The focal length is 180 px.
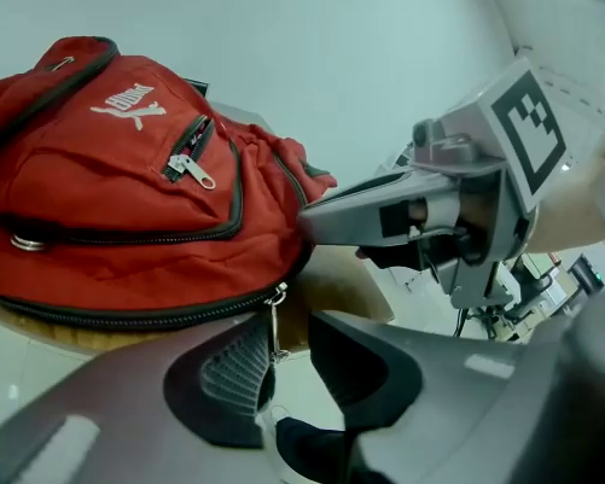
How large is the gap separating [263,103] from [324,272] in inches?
36.21

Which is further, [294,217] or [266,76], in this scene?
[266,76]

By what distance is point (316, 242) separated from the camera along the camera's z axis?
122 millimetres

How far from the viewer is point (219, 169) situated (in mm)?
140

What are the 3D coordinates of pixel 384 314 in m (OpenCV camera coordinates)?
(0.081, 0.071, 0.169)

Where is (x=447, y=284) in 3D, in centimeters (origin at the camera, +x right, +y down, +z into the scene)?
(10.4, 3.1, 11.4)

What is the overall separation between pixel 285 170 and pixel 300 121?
2.710 feet

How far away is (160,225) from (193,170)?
4.9 centimetres

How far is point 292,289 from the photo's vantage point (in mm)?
148

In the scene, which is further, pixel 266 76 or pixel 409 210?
pixel 266 76

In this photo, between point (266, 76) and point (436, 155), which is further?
point (266, 76)

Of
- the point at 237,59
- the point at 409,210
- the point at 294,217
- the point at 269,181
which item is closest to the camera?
the point at 409,210

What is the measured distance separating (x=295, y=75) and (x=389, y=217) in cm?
96.9

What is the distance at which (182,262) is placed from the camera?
96 millimetres

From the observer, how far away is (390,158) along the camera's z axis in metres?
1.21

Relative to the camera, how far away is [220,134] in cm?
20.5

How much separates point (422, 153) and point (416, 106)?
1.36 m

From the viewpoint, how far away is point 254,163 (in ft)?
0.75

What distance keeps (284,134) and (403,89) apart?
2.681ft

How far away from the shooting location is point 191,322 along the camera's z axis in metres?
0.09

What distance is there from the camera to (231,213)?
14.7 centimetres

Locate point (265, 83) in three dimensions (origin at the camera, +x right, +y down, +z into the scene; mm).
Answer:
(-159, -740, 663)

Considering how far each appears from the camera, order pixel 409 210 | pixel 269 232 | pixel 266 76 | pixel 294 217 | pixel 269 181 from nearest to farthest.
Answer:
pixel 409 210, pixel 269 232, pixel 294 217, pixel 269 181, pixel 266 76
